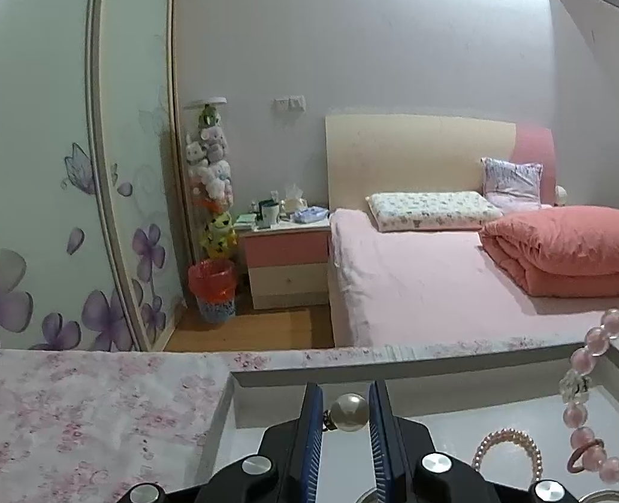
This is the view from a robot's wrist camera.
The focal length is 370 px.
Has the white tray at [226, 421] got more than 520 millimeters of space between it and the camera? No
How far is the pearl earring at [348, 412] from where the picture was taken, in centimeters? ~11.5 centimeters
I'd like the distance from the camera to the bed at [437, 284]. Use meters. ~1.162 meters
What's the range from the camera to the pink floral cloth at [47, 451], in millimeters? ~209 millimeters
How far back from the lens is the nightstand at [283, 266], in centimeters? ~193.3 centimeters
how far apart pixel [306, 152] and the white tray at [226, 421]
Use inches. ~78.5 inches
